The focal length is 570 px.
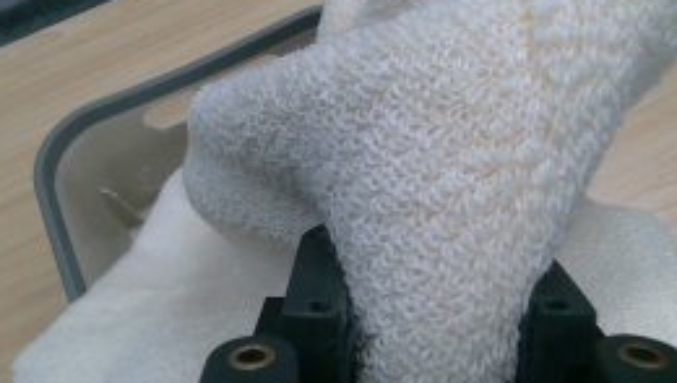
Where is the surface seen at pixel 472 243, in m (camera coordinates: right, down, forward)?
(0.020, 0.008, 0.085)

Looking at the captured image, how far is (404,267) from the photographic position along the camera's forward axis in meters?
0.09

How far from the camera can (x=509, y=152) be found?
0.09 metres

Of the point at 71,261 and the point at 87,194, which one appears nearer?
the point at 71,261

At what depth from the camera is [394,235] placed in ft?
0.28

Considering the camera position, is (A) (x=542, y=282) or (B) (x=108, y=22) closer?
(A) (x=542, y=282)

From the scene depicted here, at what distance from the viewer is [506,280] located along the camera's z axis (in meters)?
0.09

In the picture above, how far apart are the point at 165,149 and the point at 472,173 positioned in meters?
0.28

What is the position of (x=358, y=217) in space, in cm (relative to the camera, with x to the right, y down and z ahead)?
(0.3, 0.4, 9.0)

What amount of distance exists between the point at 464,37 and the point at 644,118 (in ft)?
1.10

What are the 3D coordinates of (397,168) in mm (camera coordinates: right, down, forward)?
(9, -4, 88)

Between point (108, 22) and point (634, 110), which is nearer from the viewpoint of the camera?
point (634, 110)

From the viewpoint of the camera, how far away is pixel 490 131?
0.09 meters

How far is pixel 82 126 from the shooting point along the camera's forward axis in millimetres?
298

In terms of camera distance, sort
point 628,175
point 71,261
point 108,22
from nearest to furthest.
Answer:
point 71,261 < point 628,175 < point 108,22

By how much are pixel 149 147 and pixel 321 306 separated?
0.891ft

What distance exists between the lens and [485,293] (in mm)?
84

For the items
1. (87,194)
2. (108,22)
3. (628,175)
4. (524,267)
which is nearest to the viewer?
(524,267)

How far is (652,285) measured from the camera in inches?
5.25

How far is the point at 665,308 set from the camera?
13.1 cm

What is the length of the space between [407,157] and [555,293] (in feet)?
0.10

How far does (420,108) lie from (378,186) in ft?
0.04
